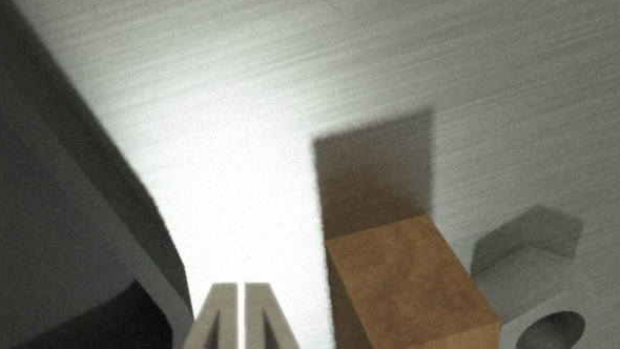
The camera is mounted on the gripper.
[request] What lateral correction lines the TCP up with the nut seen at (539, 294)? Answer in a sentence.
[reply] The horizontal offset in the image from the tool tip to the nut seen at (539, 294) is 9 cm to the right.
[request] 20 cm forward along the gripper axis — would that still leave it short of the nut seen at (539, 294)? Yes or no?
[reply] No
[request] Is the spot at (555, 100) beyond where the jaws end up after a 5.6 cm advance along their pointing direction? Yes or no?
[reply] Yes
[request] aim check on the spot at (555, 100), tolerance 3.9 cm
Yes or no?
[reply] No
